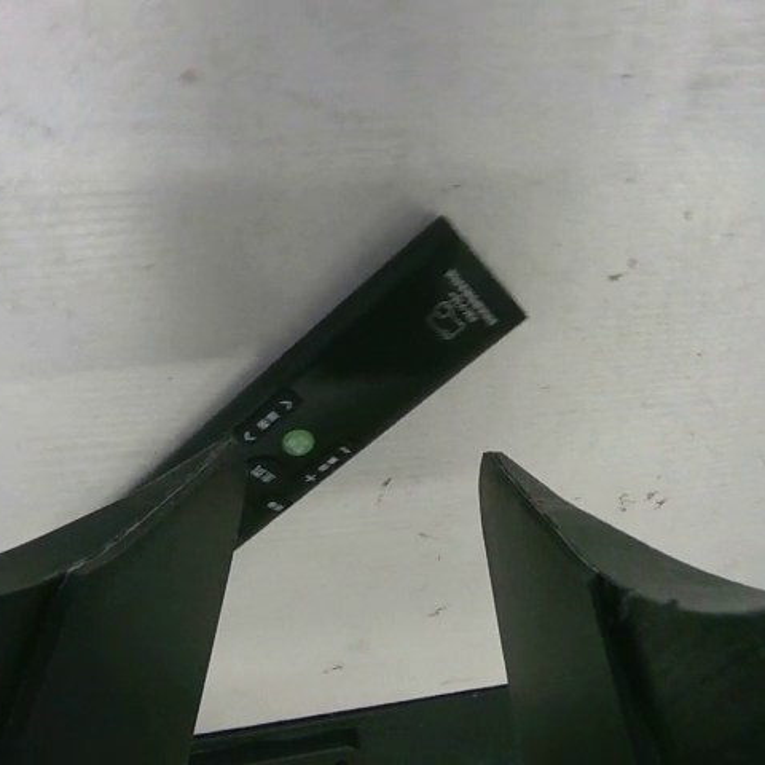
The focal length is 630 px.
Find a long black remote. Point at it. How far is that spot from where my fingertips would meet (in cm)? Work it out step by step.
Where the fingertips would meet: pixel (359, 461), depth ≈ 14.9 cm
Long black remote: pixel (432, 309), depth ≈ 16.3 cm
Ahead = object depth - fingertip depth = 16.3 - 14.9 = 1.4 cm
Right of the fingertips ≈ 1.8 cm
Down from the fingertips ≈ -3.8 cm
Total distance = sqrt(ahead^2 + right^2 + down^2) = sqrt(1.4^2 + 1.8^2 + (-3.8)^2) = 4.4 cm
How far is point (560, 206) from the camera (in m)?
0.17
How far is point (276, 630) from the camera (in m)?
0.25
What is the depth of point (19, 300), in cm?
15.6
